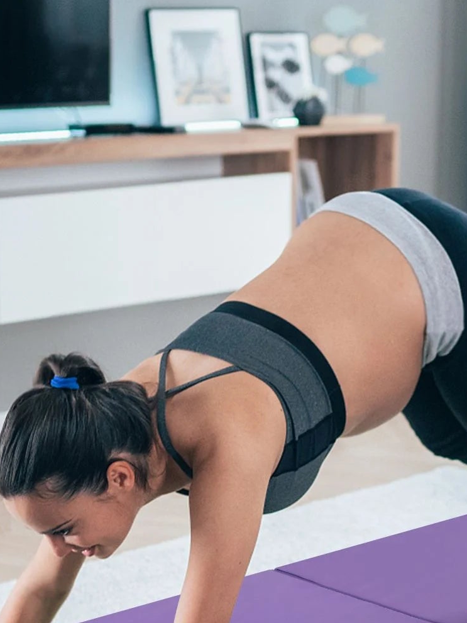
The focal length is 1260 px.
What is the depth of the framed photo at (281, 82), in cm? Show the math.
Endpoints: (277, 32), (277, 119)
Actual size ≈ 29.5 cm
Size in pixels = 119 - 32 = 87 px
Distance = focal length * actual size / size in pixels = 1260 * 29.5 / 87 = 427.2 cm
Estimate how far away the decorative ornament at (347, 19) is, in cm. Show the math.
Endpoints: (322, 21), (366, 21)
Actual size ≈ 14.7 cm
Size in pixels = 366 - 322 = 44 px
Distance = focal length * actual size / size in pixels = 1260 * 14.7 / 44 = 421.0 cm
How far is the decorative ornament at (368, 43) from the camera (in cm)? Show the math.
Endpoints: (347, 45), (384, 45)
Actual size ≈ 12.3 cm
Size in pixels = 384 - 347 = 37 px
Distance = focal length * actual size / size in pixels = 1260 * 12.3 / 37 = 418.9 cm
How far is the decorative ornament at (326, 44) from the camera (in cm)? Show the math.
Endpoints: (310, 44), (345, 44)
Actual size ≈ 11.7 cm
Size in pixels = 345 - 310 = 35 px
Distance = focal length * actual size / size in pixels = 1260 * 11.7 / 35 = 421.2 cm
